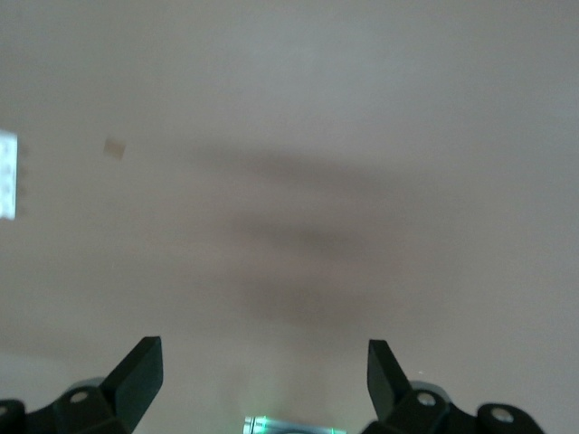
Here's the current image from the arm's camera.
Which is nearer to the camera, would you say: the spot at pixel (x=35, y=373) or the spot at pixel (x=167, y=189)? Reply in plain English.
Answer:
The spot at pixel (x=167, y=189) is nearer the lens.
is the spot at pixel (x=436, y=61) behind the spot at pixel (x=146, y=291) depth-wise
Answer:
No
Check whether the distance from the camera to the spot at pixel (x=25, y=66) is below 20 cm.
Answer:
No
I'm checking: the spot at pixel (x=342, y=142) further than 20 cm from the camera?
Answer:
Yes
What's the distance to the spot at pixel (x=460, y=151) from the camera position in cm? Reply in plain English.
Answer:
Looks like 49.5 cm.
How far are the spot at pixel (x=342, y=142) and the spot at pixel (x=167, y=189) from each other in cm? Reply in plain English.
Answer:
They're about 27.0 cm apart.
